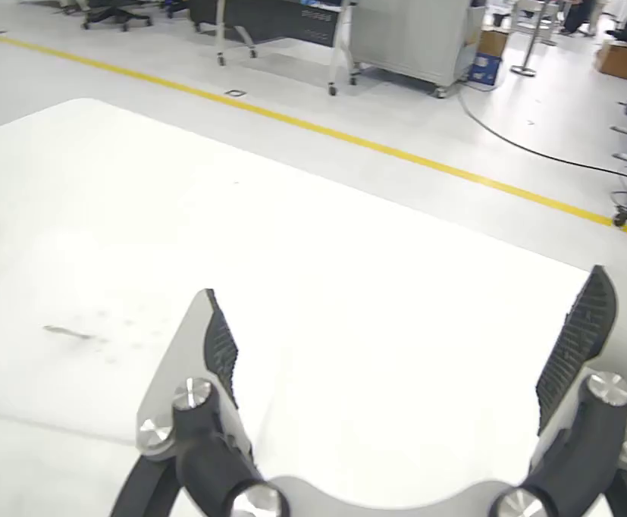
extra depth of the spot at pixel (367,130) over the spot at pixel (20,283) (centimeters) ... 183
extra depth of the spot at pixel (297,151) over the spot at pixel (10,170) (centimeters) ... 149
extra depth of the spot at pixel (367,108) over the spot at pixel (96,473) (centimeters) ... 218
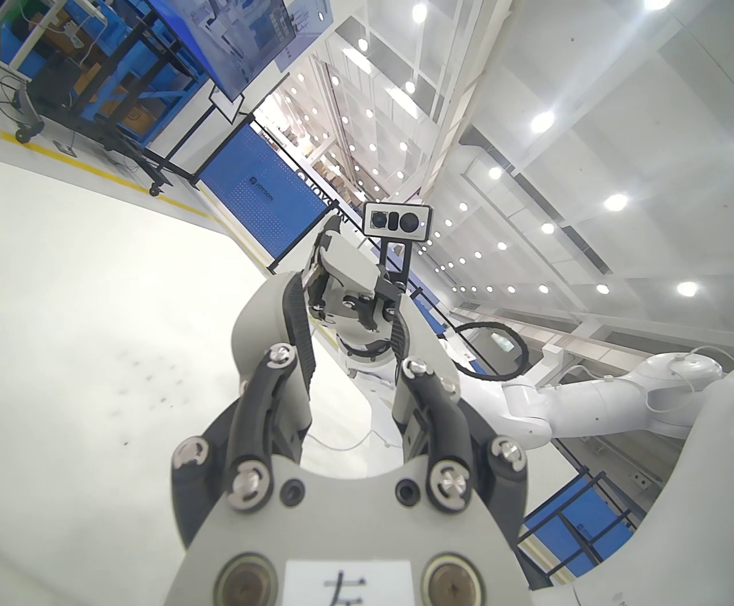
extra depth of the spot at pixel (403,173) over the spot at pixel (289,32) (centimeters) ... 424
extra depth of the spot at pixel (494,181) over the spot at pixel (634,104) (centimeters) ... 240
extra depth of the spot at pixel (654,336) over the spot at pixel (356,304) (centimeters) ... 426
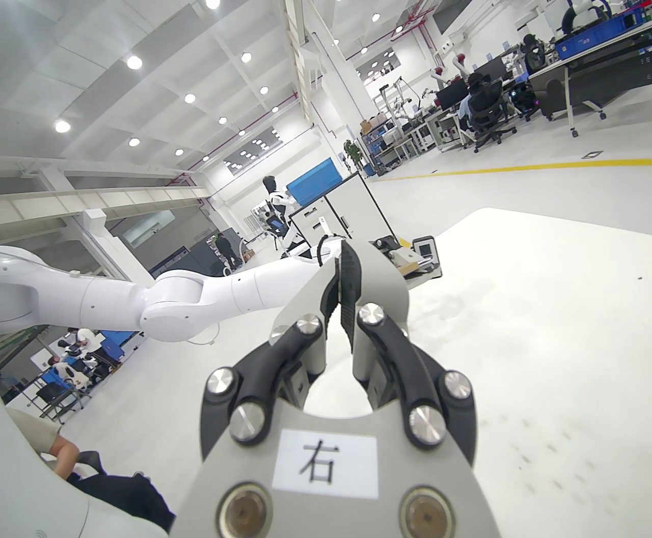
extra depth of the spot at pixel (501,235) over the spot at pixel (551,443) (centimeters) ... 27
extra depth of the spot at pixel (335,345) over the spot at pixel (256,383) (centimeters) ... 43
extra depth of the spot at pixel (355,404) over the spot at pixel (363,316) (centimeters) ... 27
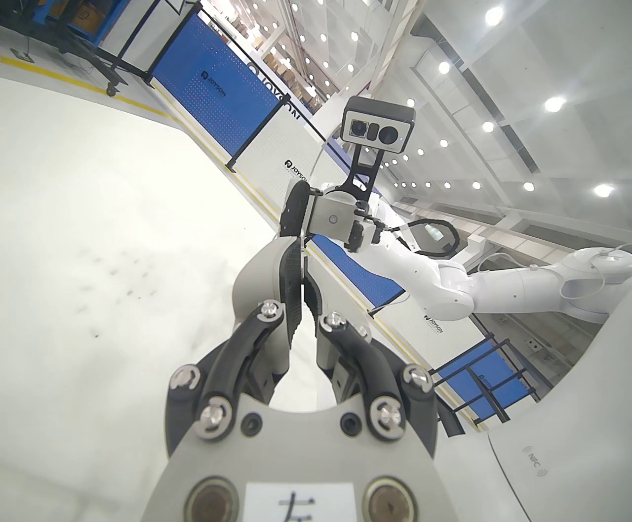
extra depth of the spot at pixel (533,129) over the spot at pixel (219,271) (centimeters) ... 340
